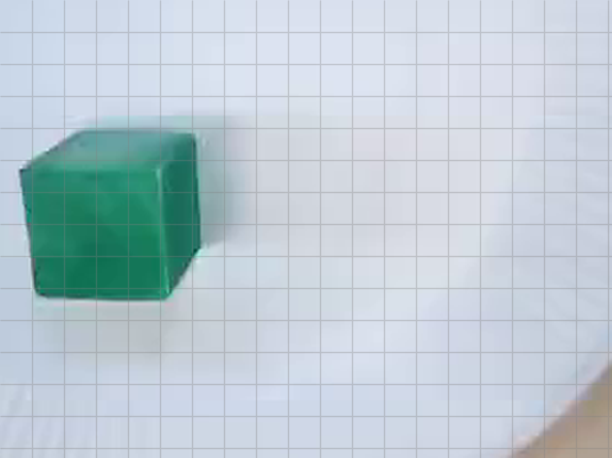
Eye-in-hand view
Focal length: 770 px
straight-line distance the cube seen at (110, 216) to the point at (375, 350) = 6.0 cm
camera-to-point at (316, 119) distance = 13.8 cm
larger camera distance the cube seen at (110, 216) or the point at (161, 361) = the point at (161, 361)
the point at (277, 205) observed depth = 14.3 cm
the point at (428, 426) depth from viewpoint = 15.3 cm
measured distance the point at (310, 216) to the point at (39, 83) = 5.5 cm
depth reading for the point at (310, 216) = 14.4 cm
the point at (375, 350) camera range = 15.1 cm
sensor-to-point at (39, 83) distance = 13.5 cm
